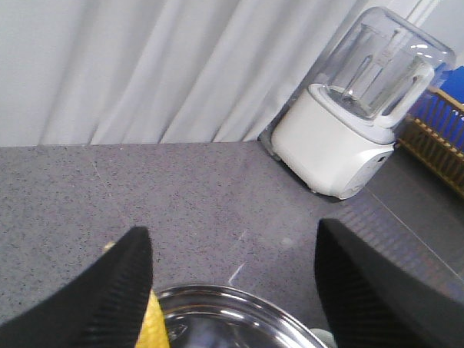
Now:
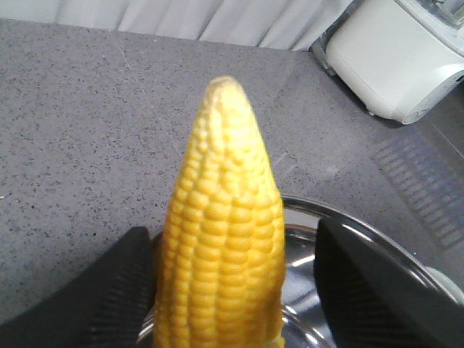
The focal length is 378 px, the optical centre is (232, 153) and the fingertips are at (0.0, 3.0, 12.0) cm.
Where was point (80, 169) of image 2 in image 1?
[57, 268]
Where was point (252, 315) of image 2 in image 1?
out of view
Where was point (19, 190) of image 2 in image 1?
[9, 290]
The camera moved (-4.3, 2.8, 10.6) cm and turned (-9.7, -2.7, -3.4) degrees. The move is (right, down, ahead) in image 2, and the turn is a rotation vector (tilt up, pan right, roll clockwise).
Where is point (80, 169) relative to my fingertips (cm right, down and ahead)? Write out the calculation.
In image 1: (57, 268)
Lens distortion: small
Corrected for the turn = (57, 268) rotated by (9.7, 2.7, 3.4) degrees = (79, 190)
Parallax in y = 190 - 169 = 21 px
Pixels from centre = 190 - 153 = 37 px
Depth = (focal length · move down - pixels from centre · move ahead) / parallax = (378 · 2.8 - 37 · 10.6) / 21 = (1058.4 - 392.2) / 21 = 666.2 / 21 = 31.7 cm
Right of the camera = (x - centre x) · depth / focal length = (80 - 232) · 31.7 / 378 = -12.7 cm
Down from the camera = (y - centre y) · depth / focal length = (169 - 153) · 31.7 / 378 = 1.3 cm
Offset = (right, down, depth) - fingertips = (-12.7, 1.3, 31.7) - (0.0, 3.0, 12.0) = (-12.7, -1.7, 19.7) cm
Between the fingers? no
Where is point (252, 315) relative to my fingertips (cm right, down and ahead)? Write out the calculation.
In image 1: out of view, so can't triangulate
Depth by eye ≈ 10.1 cm
Right of the camera = (x - centre x) · depth / focal length = (252 - 232) · 10.1 / 378 = 0.5 cm
Down from the camera = (y - centre y) · depth / focal length = (315 - 153) · 10.1 / 378 = 4.3 cm
Offset = (right, down, depth) - fingertips = (0.5, 4.3, 10.1) - (0.0, 3.0, 12.0) = (0.5, 1.3, -1.9) cm
Between the fingers? yes
